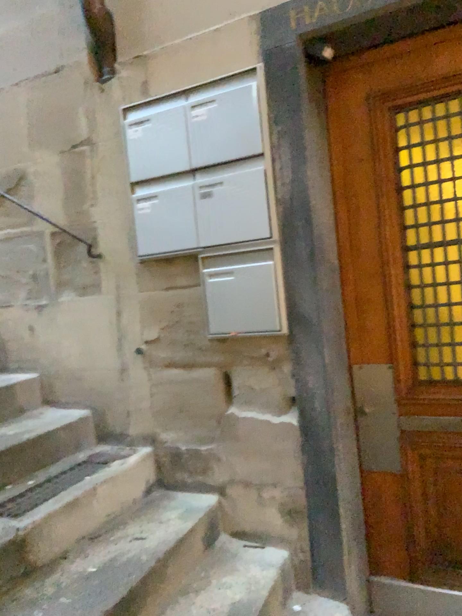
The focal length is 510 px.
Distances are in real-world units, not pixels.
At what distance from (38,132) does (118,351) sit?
3.64ft

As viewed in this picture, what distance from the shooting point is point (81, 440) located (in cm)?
216

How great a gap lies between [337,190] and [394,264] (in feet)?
1.18

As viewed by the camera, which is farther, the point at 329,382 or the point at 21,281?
the point at 21,281

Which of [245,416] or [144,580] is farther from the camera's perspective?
[245,416]

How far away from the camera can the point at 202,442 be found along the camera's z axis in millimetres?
2090

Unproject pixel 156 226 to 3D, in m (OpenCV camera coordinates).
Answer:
(-0.30, -0.31, 2.10)

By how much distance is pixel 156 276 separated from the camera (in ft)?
7.04

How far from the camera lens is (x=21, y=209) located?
97.9 inches

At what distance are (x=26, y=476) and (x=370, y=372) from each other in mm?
1327

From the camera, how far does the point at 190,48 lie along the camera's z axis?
2008 mm

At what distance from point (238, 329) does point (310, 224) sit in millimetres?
469

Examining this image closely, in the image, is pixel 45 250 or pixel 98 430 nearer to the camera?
pixel 98 430

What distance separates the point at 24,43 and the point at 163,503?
2182 millimetres

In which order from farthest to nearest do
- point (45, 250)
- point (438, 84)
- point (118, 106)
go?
point (45, 250), point (118, 106), point (438, 84)

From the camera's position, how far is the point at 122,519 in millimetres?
1862

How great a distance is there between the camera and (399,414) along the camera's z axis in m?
1.92

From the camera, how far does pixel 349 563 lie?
183 cm

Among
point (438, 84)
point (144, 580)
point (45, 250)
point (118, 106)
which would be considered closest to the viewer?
point (144, 580)

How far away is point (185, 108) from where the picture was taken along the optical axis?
6.58 ft

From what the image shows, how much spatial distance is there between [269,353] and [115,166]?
3.38 feet

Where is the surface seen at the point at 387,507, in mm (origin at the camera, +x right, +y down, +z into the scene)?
(605, 794, 1979)

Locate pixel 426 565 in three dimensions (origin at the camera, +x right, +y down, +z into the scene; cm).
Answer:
(73, 99, 193)
